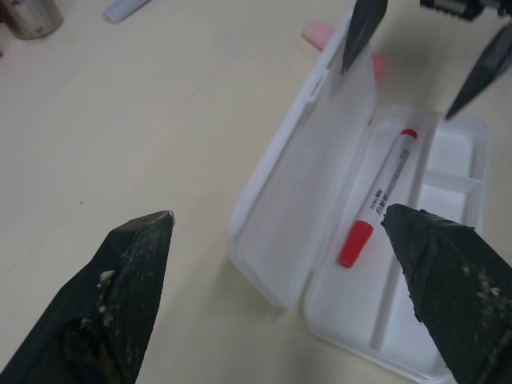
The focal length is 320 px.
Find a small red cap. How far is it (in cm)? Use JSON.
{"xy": [362, 231], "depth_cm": 20.8}
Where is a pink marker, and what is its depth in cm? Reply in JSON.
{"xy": [372, 211], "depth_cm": 21.6}
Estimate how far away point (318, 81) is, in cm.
15.4
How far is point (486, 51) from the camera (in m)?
0.164
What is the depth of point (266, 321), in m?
0.193
